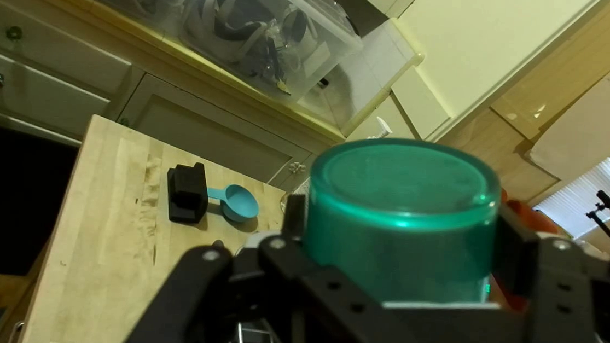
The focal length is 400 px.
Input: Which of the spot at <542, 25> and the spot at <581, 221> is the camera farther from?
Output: spot at <581, 221>
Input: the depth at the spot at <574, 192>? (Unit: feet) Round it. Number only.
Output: 9
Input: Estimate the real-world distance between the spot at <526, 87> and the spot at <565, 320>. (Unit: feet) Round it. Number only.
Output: 8
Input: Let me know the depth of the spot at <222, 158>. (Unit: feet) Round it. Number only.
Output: 4
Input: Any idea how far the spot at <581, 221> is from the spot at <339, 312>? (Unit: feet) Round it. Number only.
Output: 11
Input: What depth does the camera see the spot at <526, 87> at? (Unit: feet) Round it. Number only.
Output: 7
